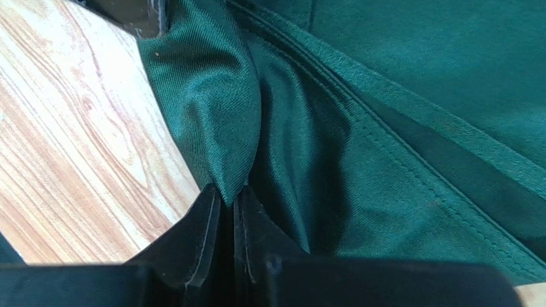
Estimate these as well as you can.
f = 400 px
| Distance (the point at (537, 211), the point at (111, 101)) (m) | 0.172 |
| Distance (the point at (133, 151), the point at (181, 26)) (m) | 0.059 |
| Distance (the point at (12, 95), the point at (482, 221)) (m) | 0.199 |
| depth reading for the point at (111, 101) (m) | 0.161 |
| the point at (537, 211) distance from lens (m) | 0.160 |
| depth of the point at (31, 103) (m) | 0.161 |
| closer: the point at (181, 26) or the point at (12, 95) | point at (181, 26) |
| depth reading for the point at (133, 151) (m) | 0.165 |
